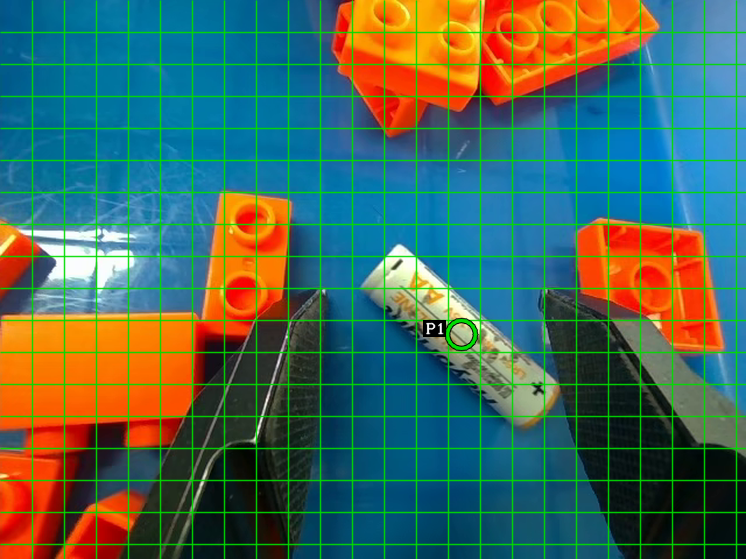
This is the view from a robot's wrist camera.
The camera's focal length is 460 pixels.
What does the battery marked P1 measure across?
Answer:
1.4 cm
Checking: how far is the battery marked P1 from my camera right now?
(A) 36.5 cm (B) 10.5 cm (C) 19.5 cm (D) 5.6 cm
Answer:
(B)
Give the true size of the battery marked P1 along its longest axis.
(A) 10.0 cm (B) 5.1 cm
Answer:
(B)
